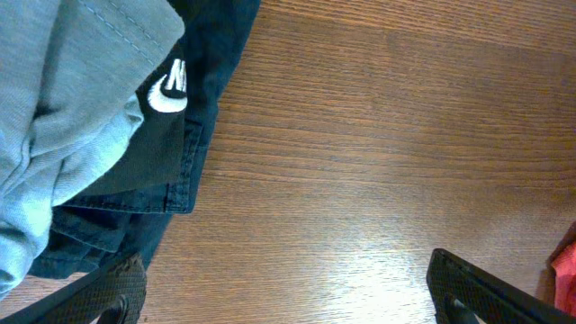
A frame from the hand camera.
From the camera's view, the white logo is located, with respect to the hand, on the left.
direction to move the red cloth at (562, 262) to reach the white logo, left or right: left
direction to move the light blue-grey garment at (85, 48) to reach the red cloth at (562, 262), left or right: right
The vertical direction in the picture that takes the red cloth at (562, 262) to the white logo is up.
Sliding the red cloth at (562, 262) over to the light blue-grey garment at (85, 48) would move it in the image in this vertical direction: up.
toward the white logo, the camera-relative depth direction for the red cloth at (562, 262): closer
